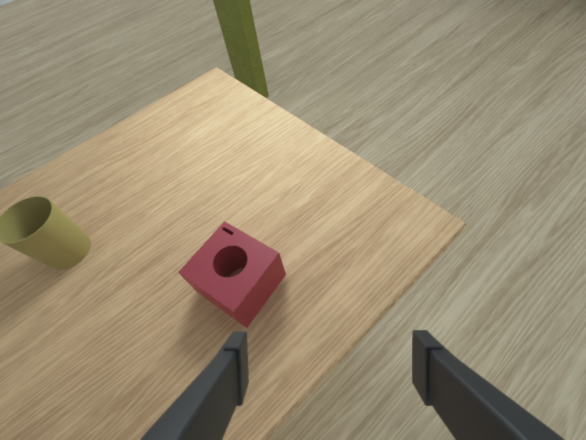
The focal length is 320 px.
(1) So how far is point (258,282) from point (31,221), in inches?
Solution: 14.7
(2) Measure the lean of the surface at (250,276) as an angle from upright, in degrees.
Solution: 90
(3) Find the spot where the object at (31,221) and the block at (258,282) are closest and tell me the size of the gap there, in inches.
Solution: 7.8
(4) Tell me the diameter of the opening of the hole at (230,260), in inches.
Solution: 1.7
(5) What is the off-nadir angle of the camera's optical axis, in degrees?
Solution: 34
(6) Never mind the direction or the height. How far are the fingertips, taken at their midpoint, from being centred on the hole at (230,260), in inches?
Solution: 7.5
